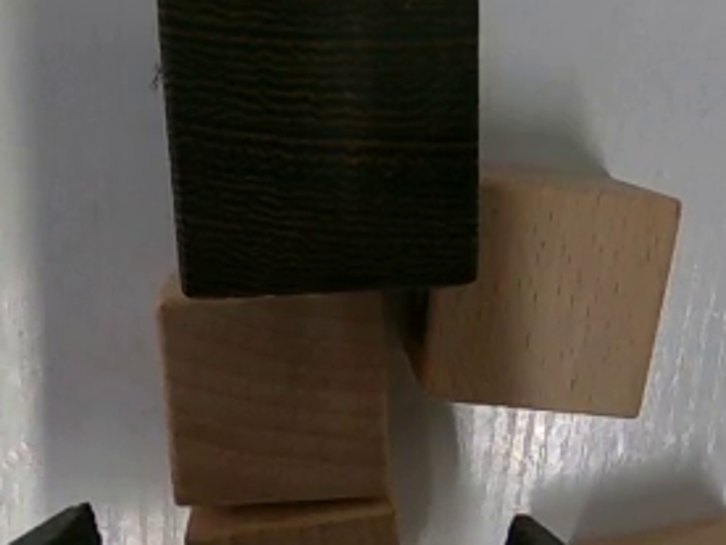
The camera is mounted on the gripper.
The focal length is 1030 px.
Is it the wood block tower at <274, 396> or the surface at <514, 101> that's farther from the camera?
Probably the surface at <514, 101>.

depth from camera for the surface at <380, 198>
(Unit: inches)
The depth is 4.0 inches.

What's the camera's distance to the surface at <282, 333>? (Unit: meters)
That's 0.131 meters.

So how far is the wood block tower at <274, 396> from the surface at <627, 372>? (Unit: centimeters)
approx 4.7 centimeters

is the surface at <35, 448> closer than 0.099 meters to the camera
No.

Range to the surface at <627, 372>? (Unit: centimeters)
Its depth is about 13.7 centimeters.

